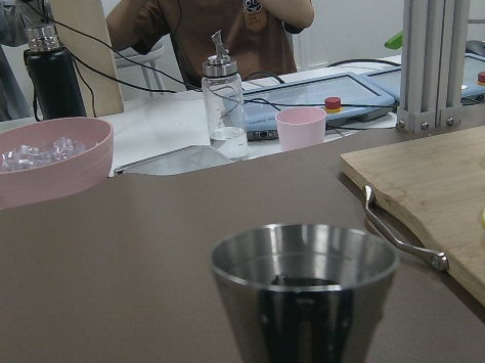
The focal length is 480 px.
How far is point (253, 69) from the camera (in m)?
1.46
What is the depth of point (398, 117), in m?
0.55
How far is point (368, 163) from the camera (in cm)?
45.0
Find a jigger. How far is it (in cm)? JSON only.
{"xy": [298, 305], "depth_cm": 12.8}
